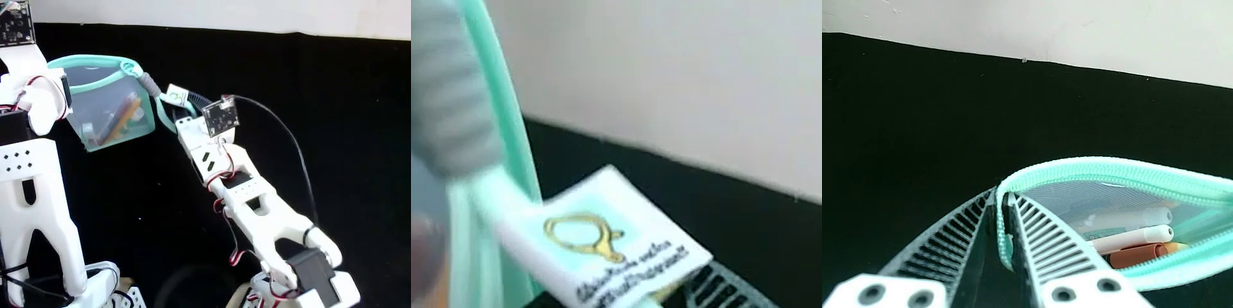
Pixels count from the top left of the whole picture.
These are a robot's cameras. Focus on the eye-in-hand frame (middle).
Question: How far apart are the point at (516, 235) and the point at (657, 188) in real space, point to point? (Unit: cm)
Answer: 31.8

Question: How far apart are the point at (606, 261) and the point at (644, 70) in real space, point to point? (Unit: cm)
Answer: 32.4

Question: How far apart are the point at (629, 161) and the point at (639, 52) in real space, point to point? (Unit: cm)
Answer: 9.1

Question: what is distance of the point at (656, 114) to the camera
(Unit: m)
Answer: 0.429

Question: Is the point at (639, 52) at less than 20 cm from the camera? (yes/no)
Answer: no

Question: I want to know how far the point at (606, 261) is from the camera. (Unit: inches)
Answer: 4.2

